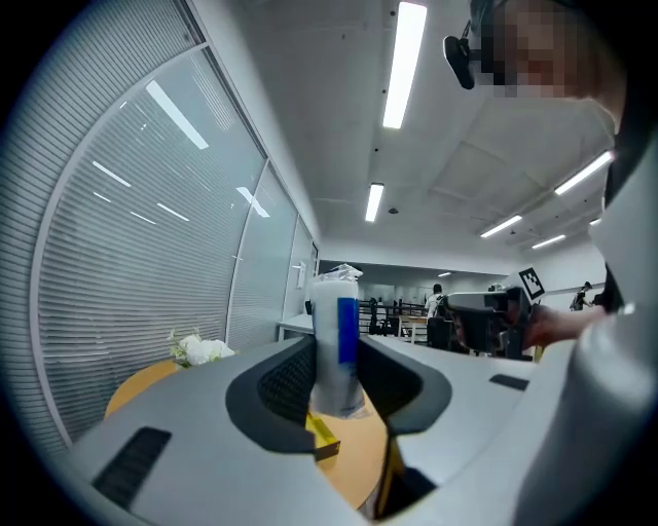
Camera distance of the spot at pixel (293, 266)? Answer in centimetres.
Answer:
I'd say 237.1 centimetres.
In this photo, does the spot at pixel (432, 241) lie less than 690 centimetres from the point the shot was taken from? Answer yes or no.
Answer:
Yes
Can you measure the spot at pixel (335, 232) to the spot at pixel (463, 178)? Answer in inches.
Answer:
My estimate is 137.4 inches.
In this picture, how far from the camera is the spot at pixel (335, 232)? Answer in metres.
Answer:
Somewhere near 4.450 metres.
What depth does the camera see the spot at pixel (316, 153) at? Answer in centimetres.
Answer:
248.6 centimetres or so.
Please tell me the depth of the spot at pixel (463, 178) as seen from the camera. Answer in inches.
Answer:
I'd estimate 99.9 inches.
